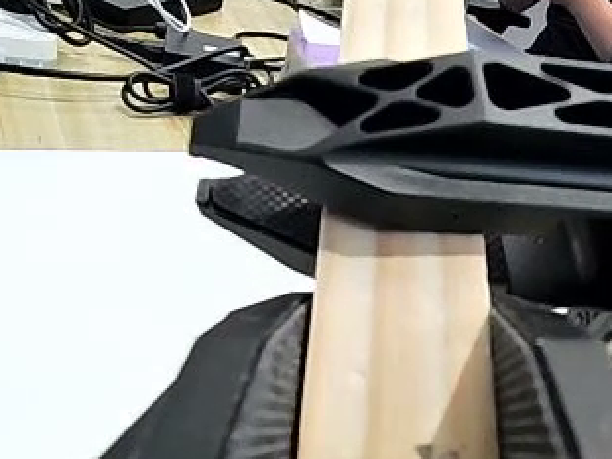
Pixel (x=292, y=326) and the bar at pixel (x=392, y=296) sit about 17 mm from each other.
Pixel (x=571, y=174) and pixel (x=359, y=132) sit about 38 mm from each other.
Pixel (x=270, y=320) and pixel (x=520, y=154) sit about 52 mm from each other.
